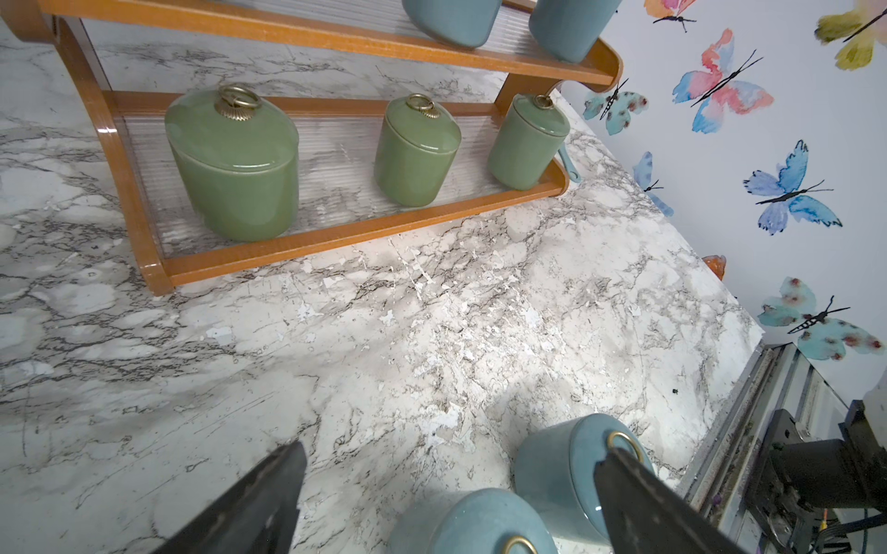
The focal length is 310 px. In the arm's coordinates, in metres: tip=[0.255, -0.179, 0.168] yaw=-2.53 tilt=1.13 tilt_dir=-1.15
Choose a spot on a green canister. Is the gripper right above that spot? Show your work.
Green canister: pixel (232, 135)
Where the gripper would land: (362, 491)
Error right in the image: about -0.122 m
Error up in the image: about 0.165 m
Image right, in the arm's axes = (cos(yaw), sin(yaw)) = (cos(-2.53), sin(-2.53)) = (-0.819, -0.574)
Image up, in the arm's axes = (-sin(yaw), cos(yaw)) = (0.574, -0.819)
Move = error right * image right + error up * image up = -0.122 * (-0.819, -0.574) + 0.165 * (0.574, -0.819) = (0.195, -0.065) m
Target = tip + move = (0.255, -0.179) + (0.195, -0.065) = (0.450, -0.244) m
Length of the move = sqrt(0.195^2 + (-0.065)^2) = 0.206 m
Lined up (within 0.02 m)? 0.206 >= 0.02, so no
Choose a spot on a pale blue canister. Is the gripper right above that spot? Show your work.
Pale blue canister: pixel (457, 21)
Where the gripper would land: (362, 491)
Error right in the image: about -0.003 m
Error up in the image: about 0.256 m
Image right, in the arm's axes = (cos(yaw), sin(yaw)) = (cos(-2.53), sin(-2.53)) = (-0.819, -0.574)
Image up, in the arm's axes = (-sin(yaw), cos(yaw)) = (0.574, -0.819)
Move = error right * image right + error up * image up = -0.003 * (-0.819, -0.574) + 0.256 * (0.574, -0.819) = (0.149, -0.208) m
Target = tip + move = (0.255, -0.179) + (0.149, -0.208) = (0.404, -0.387) m
Length of the move = sqrt(0.149^2 + (-0.208)^2) = 0.256 m
Lined up (within 0.02 m)? 0.256 >= 0.02, so no
